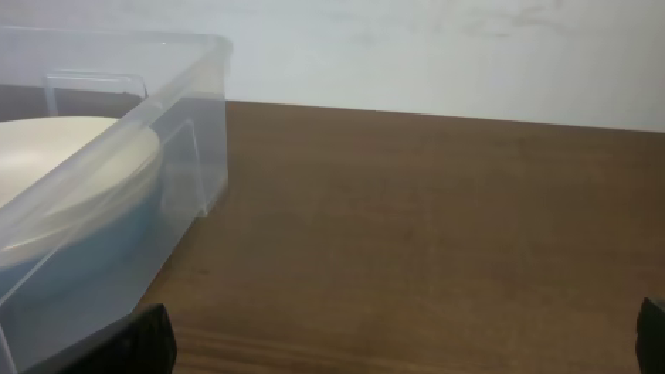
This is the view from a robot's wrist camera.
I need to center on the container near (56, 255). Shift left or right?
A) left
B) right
A)
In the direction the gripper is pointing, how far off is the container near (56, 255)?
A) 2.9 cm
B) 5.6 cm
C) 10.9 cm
C)
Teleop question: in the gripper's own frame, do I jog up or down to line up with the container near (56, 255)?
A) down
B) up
A)
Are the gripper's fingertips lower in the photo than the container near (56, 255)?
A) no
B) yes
B)
